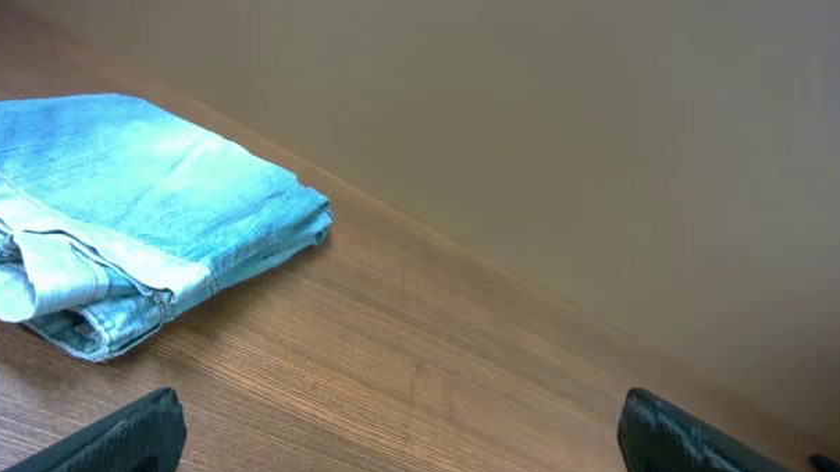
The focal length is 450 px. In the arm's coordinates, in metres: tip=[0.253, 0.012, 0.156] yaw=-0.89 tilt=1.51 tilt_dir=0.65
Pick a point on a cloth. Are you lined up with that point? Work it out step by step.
Cloth: at (128, 213)
Spot straight below the gripper: below the picture
Offset right in the picture ≈ -0.143 m
Offset up in the picture ≈ 0.225 m
Picture right, in the arm's axes = (cos(yaw), sin(yaw)) = (cos(-0.89), sin(-0.89)) = (0.629, -0.777)
Picture up, in the arm's axes = (-sin(yaw), cos(yaw)) = (0.777, 0.629)
Move = offset right · picture right + offset up · picture up = -0.143 · (0.629, -0.777) + 0.225 · (0.777, 0.629) = (0.085, 0.253) m
Goal = tip + move = (0.253, 0.012) + (0.085, 0.253) = (0.338, 0.265) m
Distance to move = √(0.085² + 0.253²) = 0.267 m
Lined up (within 0.02 m)? 0.267 ≥ 0.02, so no
